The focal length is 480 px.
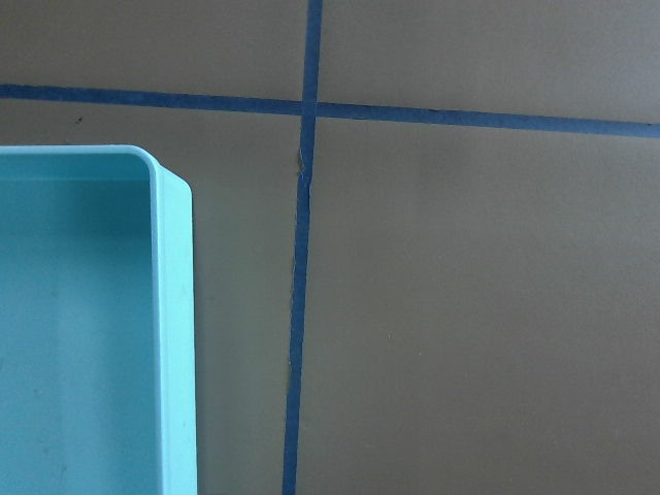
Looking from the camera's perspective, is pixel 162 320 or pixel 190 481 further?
pixel 190 481

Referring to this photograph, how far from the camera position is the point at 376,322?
1.161 ft

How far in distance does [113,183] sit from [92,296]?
0.272 ft

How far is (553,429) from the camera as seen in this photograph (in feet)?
1.19

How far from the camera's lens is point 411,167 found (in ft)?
1.14

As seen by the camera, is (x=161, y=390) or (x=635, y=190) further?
(x=635, y=190)

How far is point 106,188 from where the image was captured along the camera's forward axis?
339mm

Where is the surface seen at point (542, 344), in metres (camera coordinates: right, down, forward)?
(0.159, 0.075, 0.359)

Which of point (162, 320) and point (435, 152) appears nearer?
point (162, 320)

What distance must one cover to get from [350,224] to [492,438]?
0.20 meters

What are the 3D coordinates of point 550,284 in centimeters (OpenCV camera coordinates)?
(16.3, 2.9, 35.6)

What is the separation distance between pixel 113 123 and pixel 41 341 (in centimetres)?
16.6

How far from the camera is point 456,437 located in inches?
14.24

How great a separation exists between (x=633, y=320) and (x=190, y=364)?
1.082ft

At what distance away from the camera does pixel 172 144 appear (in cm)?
34.0

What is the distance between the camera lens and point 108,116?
0.34 meters

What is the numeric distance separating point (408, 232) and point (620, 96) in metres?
0.18

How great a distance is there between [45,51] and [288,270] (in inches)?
9.04

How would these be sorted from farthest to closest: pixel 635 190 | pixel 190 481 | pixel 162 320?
1. pixel 635 190
2. pixel 190 481
3. pixel 162 320

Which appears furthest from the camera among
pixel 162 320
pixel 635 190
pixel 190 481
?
pixel 635 190

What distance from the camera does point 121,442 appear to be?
1.148ft

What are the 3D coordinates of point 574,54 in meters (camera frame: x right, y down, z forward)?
(0.177, -0.139, 0.345)

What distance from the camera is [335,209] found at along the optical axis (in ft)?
1.14
